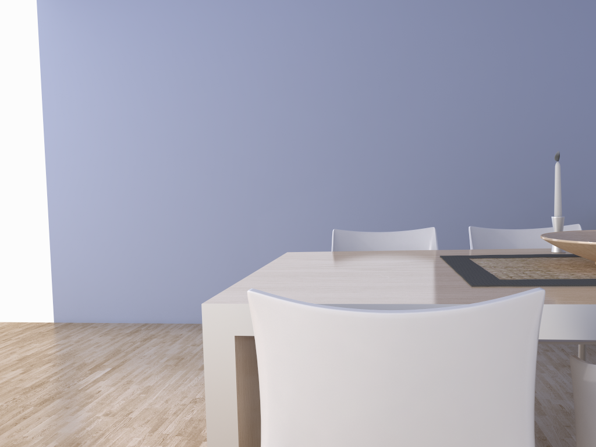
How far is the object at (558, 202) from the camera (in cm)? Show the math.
Endpoints: (557, 151), (557, 253)
True span ≈ 34.9 cm
Span in pixels = 253 − 151 = 102 px
Focal length ≈ 520 px
Distance = focal length × true span / span in pixels = 520 × 34.9 / 102 = 177.9 cm
